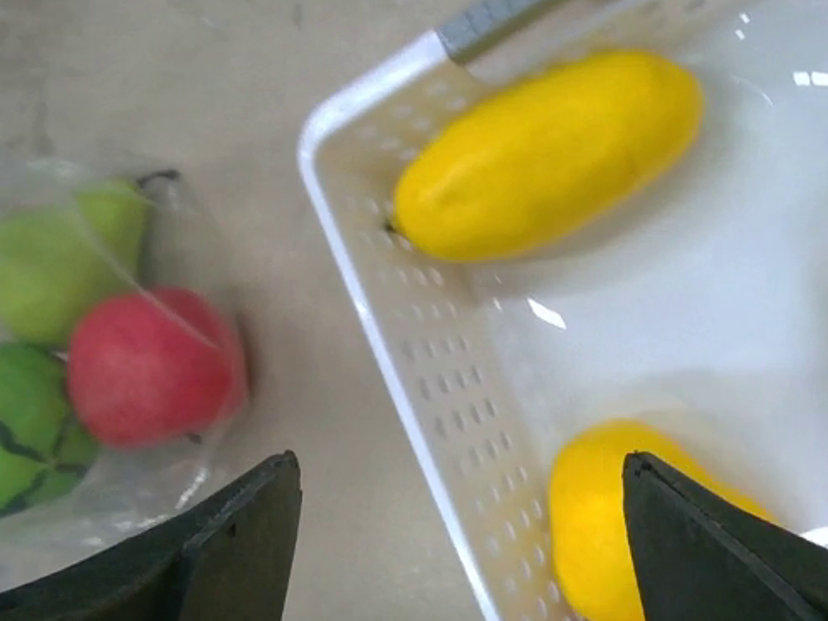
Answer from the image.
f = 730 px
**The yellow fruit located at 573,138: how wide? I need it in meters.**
about 0.053 m

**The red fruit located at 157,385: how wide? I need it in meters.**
about 0.074 m

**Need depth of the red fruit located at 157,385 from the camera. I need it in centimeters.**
about 30.4 cm

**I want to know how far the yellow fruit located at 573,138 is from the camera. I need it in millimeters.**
about 241 mm

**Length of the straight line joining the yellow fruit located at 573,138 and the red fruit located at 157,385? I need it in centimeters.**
about 19.5 cm

